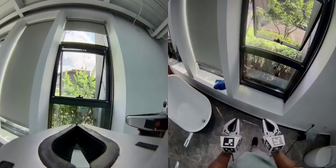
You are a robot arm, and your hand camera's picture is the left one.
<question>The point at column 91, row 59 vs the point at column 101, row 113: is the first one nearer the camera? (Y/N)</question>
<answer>N.</answer>
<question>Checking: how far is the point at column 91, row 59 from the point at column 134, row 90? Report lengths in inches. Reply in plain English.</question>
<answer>I'd say 29.8 inches.</answer>
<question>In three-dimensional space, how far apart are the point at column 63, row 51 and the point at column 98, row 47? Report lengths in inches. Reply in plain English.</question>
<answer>That's roughly 21.6 inches.</answer>
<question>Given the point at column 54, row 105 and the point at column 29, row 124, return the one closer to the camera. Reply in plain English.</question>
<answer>It's the point at column 29, row 124.</answer>
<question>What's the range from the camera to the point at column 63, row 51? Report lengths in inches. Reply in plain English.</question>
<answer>Close to 39.7 inches.</answer>
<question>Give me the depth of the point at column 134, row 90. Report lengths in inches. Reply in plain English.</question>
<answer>Around 23.8 inches.</answer>
